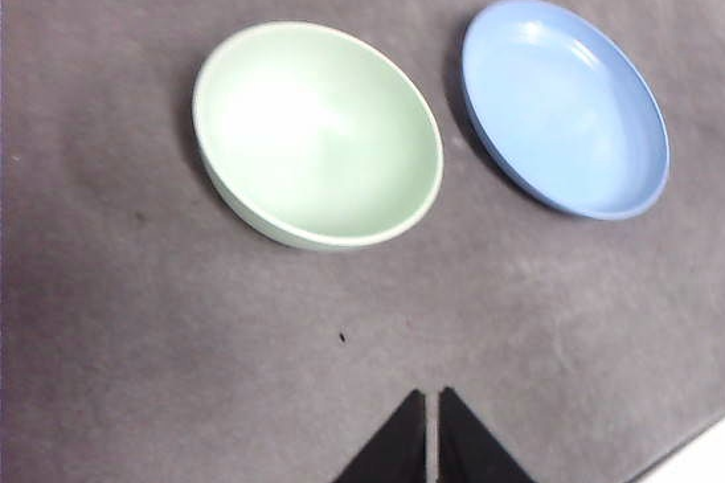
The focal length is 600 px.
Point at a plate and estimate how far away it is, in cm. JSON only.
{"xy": [565, 106], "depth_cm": 50.7}
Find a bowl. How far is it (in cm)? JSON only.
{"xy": [319, 134], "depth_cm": 38.2}
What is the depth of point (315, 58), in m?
0.36
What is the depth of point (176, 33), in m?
0.37
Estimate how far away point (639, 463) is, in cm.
40.8
